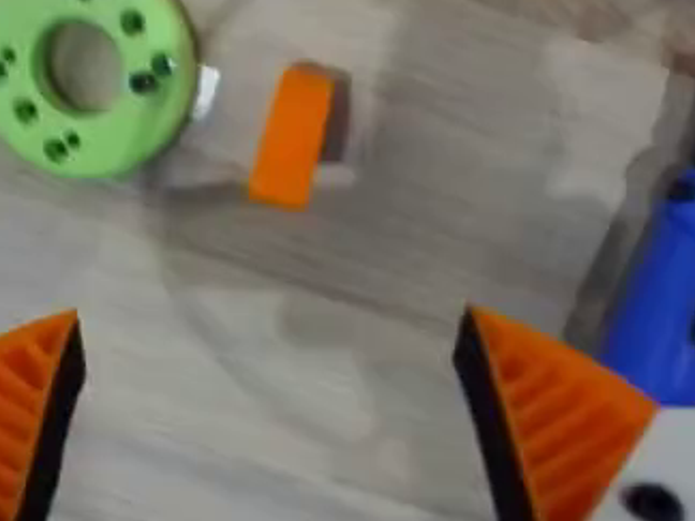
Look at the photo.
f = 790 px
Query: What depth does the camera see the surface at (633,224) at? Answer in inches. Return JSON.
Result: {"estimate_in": 13.8}
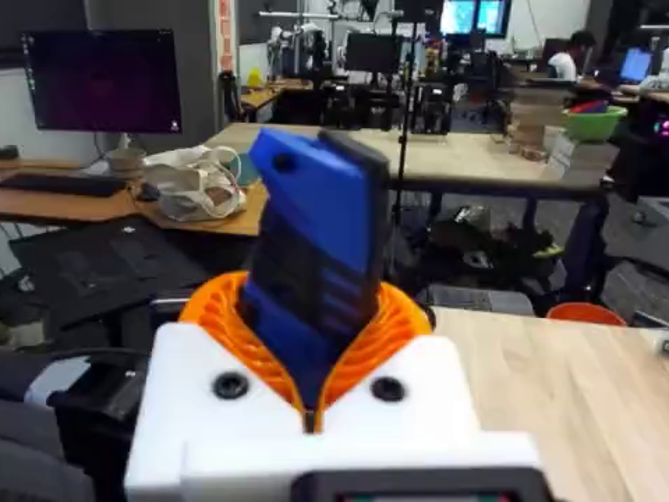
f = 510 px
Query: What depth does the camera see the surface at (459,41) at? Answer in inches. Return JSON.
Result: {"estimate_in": 185.1}
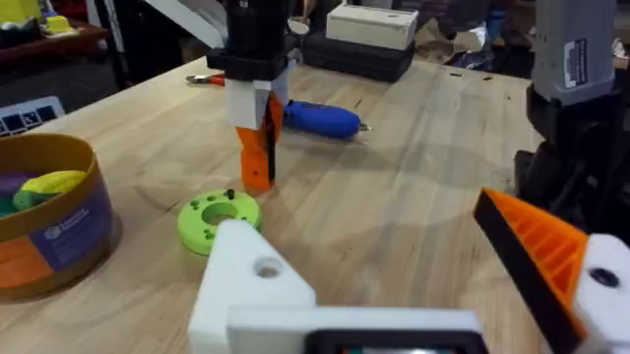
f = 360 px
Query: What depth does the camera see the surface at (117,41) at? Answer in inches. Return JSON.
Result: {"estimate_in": 95.7}
